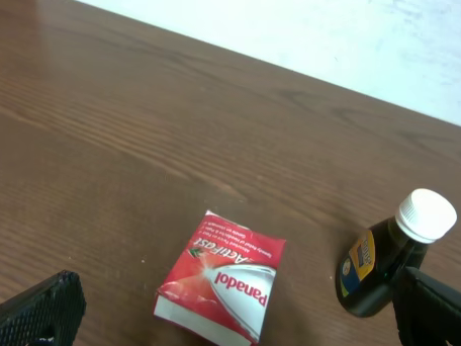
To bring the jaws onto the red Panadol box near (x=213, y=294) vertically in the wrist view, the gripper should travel 10 cm down.
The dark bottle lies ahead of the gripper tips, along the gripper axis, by 11 cm.
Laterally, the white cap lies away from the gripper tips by 12 cm to the right.
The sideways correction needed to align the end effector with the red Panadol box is 1 cm to the left.
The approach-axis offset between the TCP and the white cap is 10 cm.
